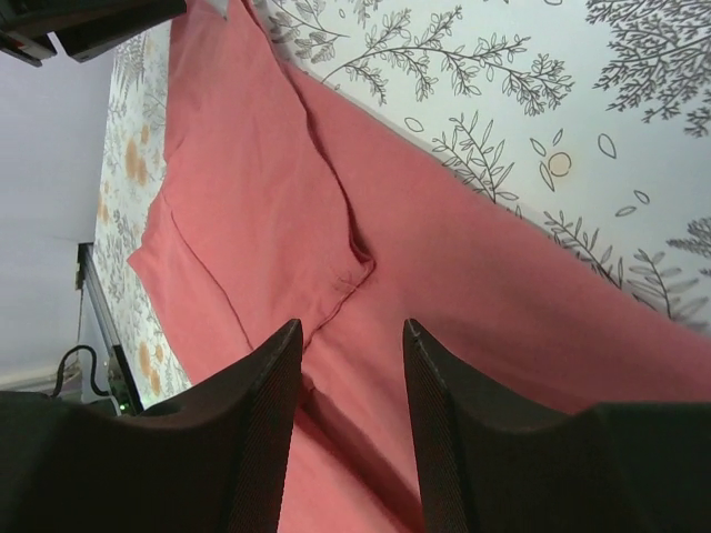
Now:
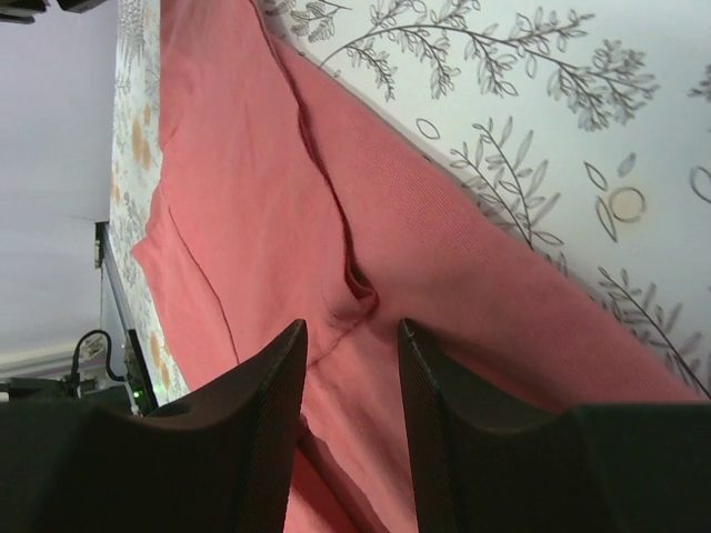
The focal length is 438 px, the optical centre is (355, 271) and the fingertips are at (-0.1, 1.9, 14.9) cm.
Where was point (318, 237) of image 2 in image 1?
[323, 217]
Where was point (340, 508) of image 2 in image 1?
[344, 454]
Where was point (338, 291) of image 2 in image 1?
[342, 259]
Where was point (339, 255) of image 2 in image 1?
[343, 229]
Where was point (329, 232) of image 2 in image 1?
[334, 211]
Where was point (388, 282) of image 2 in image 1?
[386, 244]
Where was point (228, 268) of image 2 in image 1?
[233, 259]
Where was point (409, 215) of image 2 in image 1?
[403, 191]
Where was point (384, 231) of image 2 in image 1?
[382, 204]
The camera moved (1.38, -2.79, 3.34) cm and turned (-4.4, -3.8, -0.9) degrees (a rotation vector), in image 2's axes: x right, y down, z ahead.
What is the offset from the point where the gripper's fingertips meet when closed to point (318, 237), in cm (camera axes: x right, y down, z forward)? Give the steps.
Same point in image 1: (323, 217)
Lens distortion: small
Without the rotation = (323, 217) rotated by (4.4, 3.8, 0.9) degrees = (353, 182)
Shift in y = 182 − 237 = -55 px
Pixels from centre = 182 − 271 = -89 px
Depth = (focal length × move down − pixels from centre × move ahead) ÷ shift = (438 × (-2.79) − (-89) × 3.34) ÷ (-55) = (-1222.02 − (-297.26)) ÷ (-55) = -924.76 ÷ (-55) = 16.8 cm
Right of the camera = (x − centre x) × depth ÷ focal length = (318 − 355) × 16.8 ÷ 438 = -1.4 cm
Down from the camera = (y − centre y) × depth ÷ focal length = (237 − 271) × 16.8 ÷ 438 = -1.3 cm
Offset = (right, down, depth) − fingertips = (-1.4, -1.3, 16.8) − (-0.1, 1.9, 14.9) = (-1.3, -3.2, 1.9) cm
Is that point where the fingertips would close? no
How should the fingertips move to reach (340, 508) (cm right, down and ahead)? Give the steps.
Same point in image 1: (344, 454)
Lens distortion: small
Without the rotation = (344, 454) rotated by (4.4, 3.8, 0.9) degrees = (370, 416)
Shift in y = 416 − 508 = -92 px
Pixels from centre = 416 − 271 = 145 px
Depth = (focal length × move down − pixels from centre × move ahead) ÷ shift = (438 × (-2.79) − 145 × 3.34) ÷ (-92) = (-1222.02 − 484.3) ÷ (-92) = -1706.32 ÷ (-92) = 18.5 cm
Right of the camera = (x − centre x) × depth ÷ focal length = (340 − 355) × 18.5 ÷ 438 = -0.6 cm
Down from the camera = (y − centre y) × depth ÷ focal length = (508 − 271) × 18.5 ÷ 438 = 10.0 cm
Offset = (right, down, depth) − fingertips = (-0.6, 10.0, 18.5) − (-0.1, 1.9, 14.9) = (-0.5, 8.1, 3.6) cm
Is that point where the fingertips would close? no
